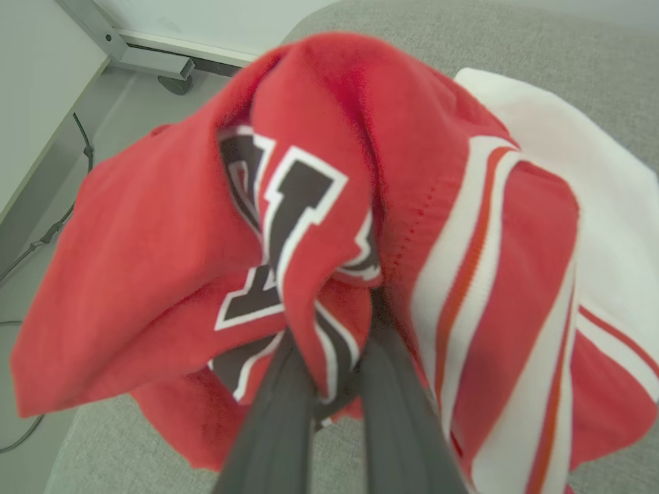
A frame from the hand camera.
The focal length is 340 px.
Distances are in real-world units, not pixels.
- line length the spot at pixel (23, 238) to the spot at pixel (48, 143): 20.9 cm
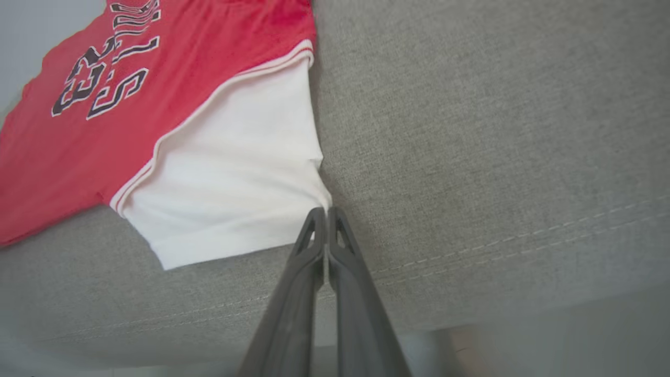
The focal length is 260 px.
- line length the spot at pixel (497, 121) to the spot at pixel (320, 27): 11.1 cm
